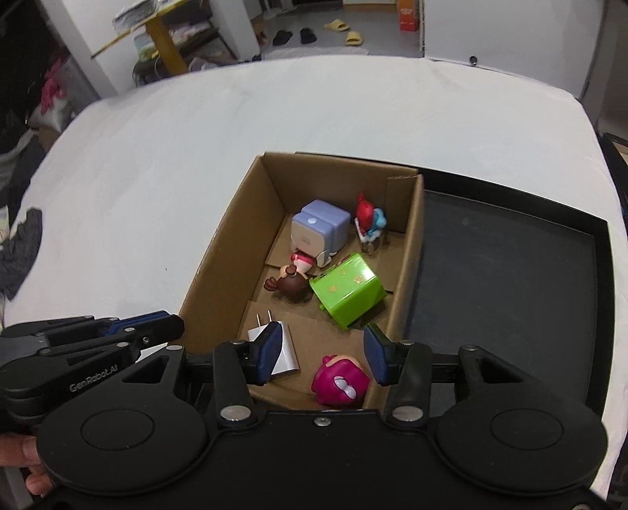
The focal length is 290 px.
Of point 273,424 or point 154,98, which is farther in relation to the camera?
point 154,98

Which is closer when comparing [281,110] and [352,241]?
[352,241]

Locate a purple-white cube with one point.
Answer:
[320, 230]

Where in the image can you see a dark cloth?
(24, 239)

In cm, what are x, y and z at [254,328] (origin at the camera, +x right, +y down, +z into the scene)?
(-6.3, 6.2, 26.0)

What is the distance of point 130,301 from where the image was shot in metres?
0.348

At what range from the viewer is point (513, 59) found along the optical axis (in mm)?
971

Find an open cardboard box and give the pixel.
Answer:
[220, 251]

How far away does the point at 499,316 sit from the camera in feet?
0.831

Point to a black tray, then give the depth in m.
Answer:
(510, 275), 0.267 m

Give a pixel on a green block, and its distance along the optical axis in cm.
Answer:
(347,288), 24.0 cm

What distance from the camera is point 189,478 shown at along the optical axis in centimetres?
3.6

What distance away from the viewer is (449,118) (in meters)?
0.398

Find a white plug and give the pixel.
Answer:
(285,353)

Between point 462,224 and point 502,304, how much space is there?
10.1cm

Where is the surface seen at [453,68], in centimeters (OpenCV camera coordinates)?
(26.9, -39.8, 46.8)

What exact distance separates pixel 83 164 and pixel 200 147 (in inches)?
20.24

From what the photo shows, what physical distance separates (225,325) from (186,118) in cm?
53.1

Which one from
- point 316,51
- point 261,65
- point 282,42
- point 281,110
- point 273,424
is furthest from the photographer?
point 282,42

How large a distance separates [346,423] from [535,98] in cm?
63.9

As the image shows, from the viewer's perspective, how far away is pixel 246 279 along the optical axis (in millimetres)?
288

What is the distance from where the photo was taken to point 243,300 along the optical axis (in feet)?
0.947

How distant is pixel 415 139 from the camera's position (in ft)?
1.271
